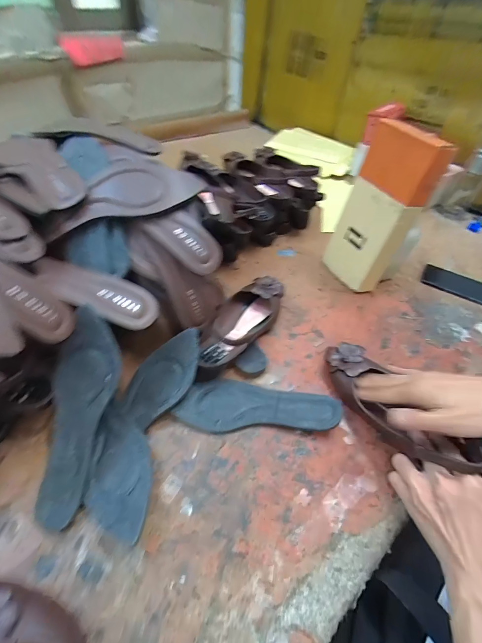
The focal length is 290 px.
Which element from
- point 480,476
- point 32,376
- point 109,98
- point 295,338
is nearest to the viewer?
point 480,476

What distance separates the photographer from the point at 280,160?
2.618 ft

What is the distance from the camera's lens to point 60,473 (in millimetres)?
335

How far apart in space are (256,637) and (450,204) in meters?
1.060

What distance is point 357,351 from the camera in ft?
1.526

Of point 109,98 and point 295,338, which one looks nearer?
point 295,338

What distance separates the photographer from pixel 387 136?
44.1cm

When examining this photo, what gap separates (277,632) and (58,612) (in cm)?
20.7

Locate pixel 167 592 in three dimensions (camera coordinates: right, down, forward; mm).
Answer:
(-74, 272, 295)

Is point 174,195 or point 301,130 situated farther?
point 301,130

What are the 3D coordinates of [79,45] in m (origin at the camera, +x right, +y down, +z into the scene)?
(-0.445, -0.759, 0.809)

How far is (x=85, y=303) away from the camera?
1.102ft

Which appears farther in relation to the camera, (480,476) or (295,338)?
(295,338)

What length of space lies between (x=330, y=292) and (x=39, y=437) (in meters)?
0.546

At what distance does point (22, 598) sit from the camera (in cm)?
27.1

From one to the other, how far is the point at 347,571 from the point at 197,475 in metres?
0.191

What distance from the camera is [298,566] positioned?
0.311 metres

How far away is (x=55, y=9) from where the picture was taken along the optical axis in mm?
810

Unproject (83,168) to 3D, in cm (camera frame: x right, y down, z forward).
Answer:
(-20.4, -19.7, 38.1)

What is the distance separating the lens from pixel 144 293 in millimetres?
366

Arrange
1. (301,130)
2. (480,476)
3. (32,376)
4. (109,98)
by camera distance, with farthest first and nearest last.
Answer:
(301,130)
(109,98)
(32,376)
(480,476)

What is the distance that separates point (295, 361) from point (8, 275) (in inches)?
15.50

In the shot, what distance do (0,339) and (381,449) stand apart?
45.7cm
